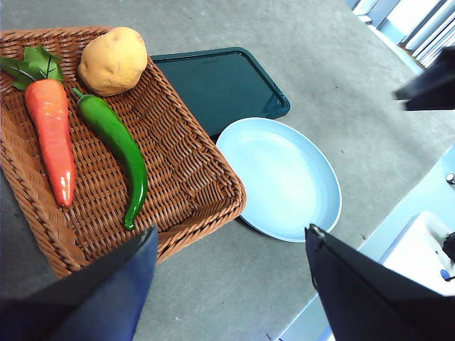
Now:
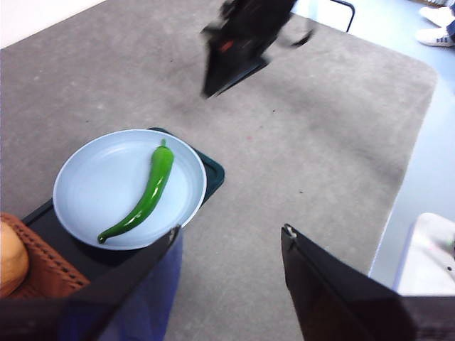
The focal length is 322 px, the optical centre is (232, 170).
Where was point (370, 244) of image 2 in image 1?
[383, 210]
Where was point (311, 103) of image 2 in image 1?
[366, 97]
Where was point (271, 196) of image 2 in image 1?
[319, 143]
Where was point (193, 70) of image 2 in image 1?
[282, 26]
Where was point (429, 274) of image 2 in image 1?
[420, 249]
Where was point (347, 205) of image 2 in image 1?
[373, 178]
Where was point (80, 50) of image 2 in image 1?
out of view
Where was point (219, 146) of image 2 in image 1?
[288, 90]
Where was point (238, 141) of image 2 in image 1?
[304, 93]
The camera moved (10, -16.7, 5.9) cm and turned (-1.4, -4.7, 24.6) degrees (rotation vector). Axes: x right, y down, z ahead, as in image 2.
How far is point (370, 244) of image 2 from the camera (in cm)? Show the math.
Same point in image 1: (383, 210)
Lens distortion: small
Corrected for the turn = (383, 210) rotated by (1.4, 4.7, -24.6) degrees = (417, 129)
Shift in y = 129 − 244 = -115 px
Pixels from centre = 129 − 170 = -41 px
Depth = (focal length × move down − pixels from centre × move ahead) ÷ shift = (322 × (-16.7) − (-41) × 5.9) ÷ (-115) = (-5377.4 − (-241.9)) ÷ (-115) = -5135.5 ÷ (-115) = 44.7 cm
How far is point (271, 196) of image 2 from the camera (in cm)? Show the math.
Same point in image 1: (319, 143)
Lens distortion: small
Corrected for the turn = (319, 143) rotated by (1.4, 4.7, -24.6) degrees = (326, 94)
Shift in y = 94 − 196 = -102 px
Pixels from centre = 94 − 170 = -76 px
Depth = (focal length × move down − pixels from centre × move ahead) ÷ shift = (322 × (-16.7) − (-76) × 5.9) ÷ (-102) = (-5377.4 − (-448.4)) ÷ (-102) = -4929 ÷ (-102) = 48.3 cm
